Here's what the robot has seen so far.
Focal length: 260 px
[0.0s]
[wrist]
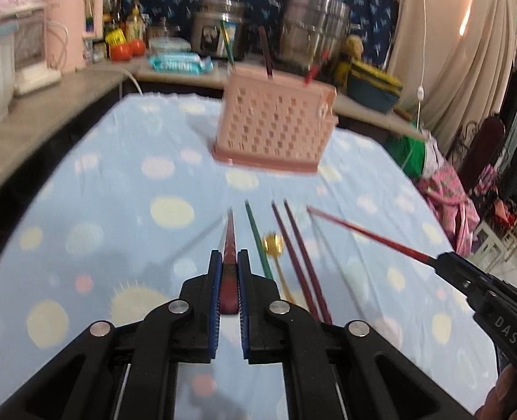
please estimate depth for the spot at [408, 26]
~86.0 cm
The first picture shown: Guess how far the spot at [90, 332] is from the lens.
~5.5 cm
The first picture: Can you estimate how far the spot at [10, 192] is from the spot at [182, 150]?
~28.4 cm
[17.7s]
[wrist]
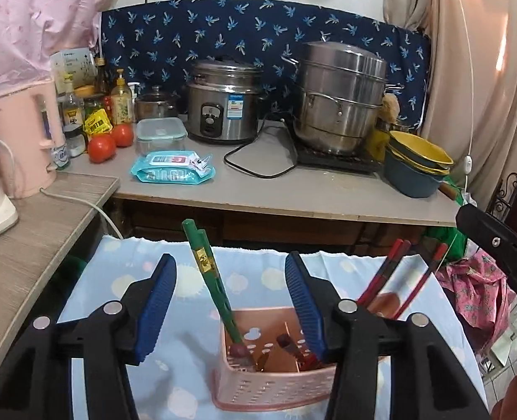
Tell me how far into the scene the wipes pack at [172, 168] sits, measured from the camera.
~56.2 cm
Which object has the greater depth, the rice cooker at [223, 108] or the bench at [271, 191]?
The rice cooker
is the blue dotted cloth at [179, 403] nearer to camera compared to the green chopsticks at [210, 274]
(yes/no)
No
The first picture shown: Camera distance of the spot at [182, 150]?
~38.5 cm
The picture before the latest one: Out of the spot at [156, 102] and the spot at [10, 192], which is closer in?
The spot at [10, 192]
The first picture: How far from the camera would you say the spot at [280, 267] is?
~27.7 cm
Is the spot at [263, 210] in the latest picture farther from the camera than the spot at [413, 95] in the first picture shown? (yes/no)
No
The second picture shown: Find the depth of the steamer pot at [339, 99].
~62.4 cm
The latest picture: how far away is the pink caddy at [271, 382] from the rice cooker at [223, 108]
~70.0 cm
